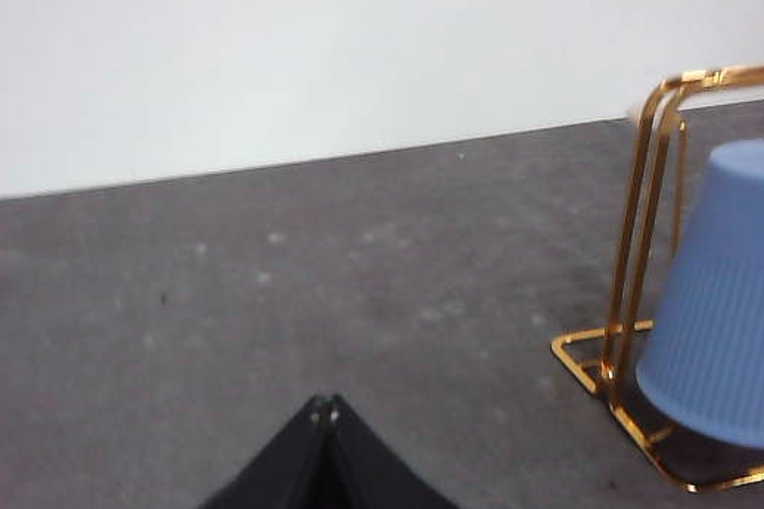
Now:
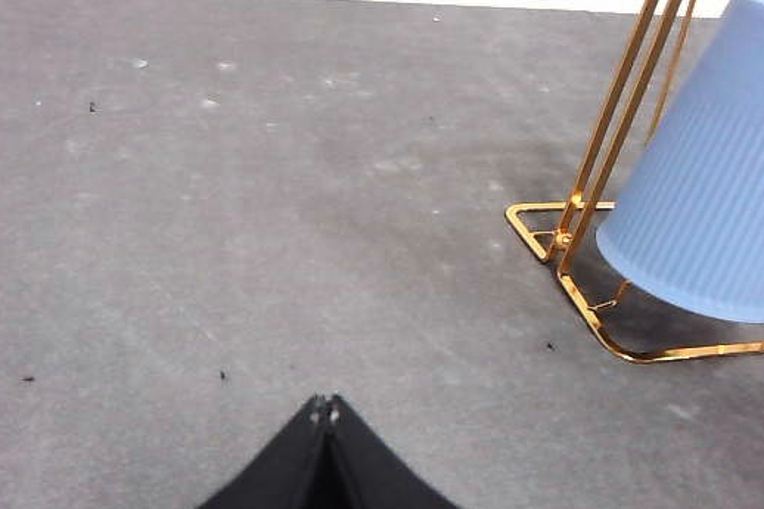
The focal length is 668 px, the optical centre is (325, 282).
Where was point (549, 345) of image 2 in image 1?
[611, 485]
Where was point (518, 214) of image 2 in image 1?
[563, 347]
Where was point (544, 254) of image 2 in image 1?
[594, 387]
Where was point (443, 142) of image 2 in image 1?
[482, 281]
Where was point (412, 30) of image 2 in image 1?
[440, 171]
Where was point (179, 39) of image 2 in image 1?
[231, 218]
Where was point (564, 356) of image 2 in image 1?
[627, 494]
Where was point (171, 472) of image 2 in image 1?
out of view
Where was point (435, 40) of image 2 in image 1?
[463, 178]
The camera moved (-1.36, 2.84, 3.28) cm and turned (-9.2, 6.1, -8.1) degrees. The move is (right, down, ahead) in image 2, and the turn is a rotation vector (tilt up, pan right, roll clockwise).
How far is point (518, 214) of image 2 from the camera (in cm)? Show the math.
In image 1: (563, 347)
Lens distortion: small
Without the rotation = (563, 347) rotated by (9.2, -6.1, 8.1) degrees = (481, 266)
Parallax in y = 266 - 214 = 52 px
Pixels from centre = 266 - 282 = -16 px
Depth = (focal length * move down - pixels from centre * move ahead) / parallax = (668 * 2.84 - (-16) * 3.28) / 52 = (1897.12 - (-52.48)) / 52 = 1949.6 / 52 = 37.5 cm
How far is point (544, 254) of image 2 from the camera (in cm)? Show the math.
In image 1: (594, 387)
Lens distortion: small
Without the rotation = (594, 387) rotated by (9.2, -6.1, 8.1) degrees = (502, 307)
Parallax in y = 307 - 254 = 53 px
Pixels from centre = 307 - 282 = 25 px
Depth = (focal length * move down - pixels from centre * move ahead) / parallax = (668 * 2.84 - 25 * 3.28) / 53 = (1897.12 - 82) / 53 = 1815.12 / 53 = 34.2 cm
